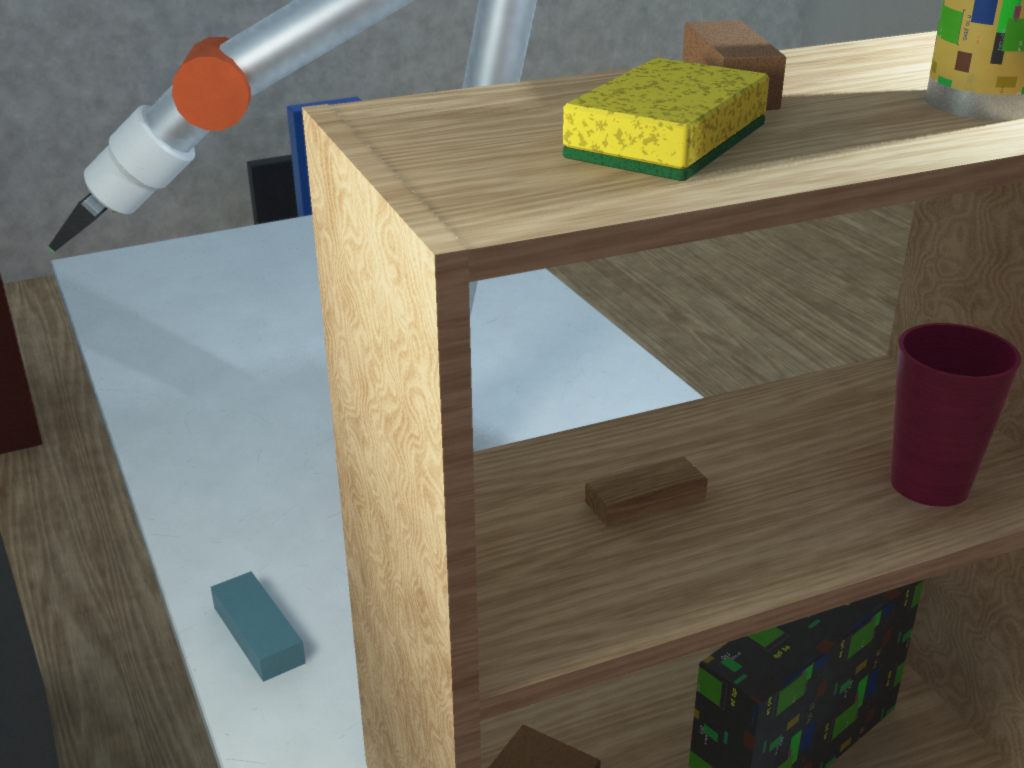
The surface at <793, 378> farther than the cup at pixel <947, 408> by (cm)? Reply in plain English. 20.7 cm.
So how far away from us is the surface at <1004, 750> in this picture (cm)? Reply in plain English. That's 97.3 cm.
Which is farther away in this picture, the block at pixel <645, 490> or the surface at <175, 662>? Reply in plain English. The surface at <175, 662> is more distant.
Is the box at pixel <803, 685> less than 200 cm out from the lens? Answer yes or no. Yes.
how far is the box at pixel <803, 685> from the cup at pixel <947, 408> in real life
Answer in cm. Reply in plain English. They're about 24.3 cm apart.
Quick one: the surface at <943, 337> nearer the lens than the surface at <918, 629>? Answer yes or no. Yes.
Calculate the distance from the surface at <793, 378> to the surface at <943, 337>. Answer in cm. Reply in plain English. Best guess: 17.2 cm.
